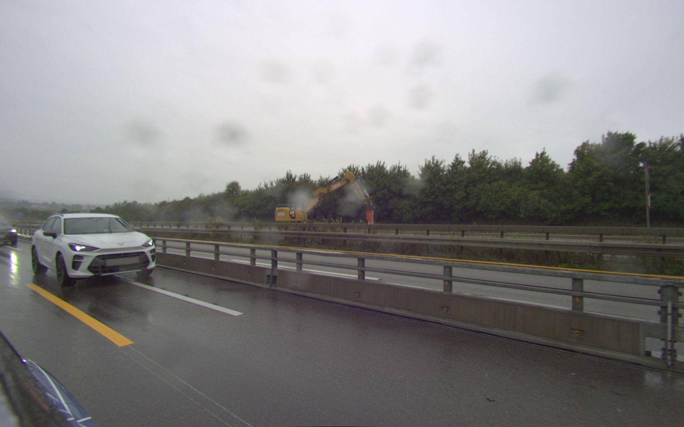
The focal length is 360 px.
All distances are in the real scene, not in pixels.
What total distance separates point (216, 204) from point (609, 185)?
60.2m

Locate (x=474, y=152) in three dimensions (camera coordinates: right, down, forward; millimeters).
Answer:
(14983, -6358, 38636)

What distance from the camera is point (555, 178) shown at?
33.1 m

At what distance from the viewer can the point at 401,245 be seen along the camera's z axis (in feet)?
47.2

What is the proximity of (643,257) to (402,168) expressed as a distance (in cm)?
3495

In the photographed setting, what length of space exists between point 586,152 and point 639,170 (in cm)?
402

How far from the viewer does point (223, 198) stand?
67.1 m

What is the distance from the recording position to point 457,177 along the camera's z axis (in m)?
37.7

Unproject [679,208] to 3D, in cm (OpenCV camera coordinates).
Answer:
(2502, -27, 2596)

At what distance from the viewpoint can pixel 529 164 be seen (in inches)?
1339

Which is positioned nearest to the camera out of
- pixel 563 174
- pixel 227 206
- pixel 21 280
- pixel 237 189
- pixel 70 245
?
pixel 70 245

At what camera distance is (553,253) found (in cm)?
1110

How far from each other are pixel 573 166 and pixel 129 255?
33888 millimetres

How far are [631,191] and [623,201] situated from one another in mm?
943

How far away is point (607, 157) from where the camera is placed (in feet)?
101

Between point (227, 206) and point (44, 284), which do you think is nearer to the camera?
point (44, 284)

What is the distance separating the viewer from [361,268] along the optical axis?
988 centimetres

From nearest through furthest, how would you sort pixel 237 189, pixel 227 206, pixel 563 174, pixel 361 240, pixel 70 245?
1. pixel 70 245
2. pixel 361 240
3. pixel 563 174
4. pixel 227 206
5. pixel 237 189

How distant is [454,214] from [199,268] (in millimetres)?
31946

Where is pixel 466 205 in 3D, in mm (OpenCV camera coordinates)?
(13270, -690, 36326)

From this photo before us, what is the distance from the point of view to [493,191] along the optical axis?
34.8 m

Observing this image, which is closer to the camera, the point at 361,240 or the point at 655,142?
the point at 361,240

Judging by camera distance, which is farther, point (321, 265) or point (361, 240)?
point (361, 240)
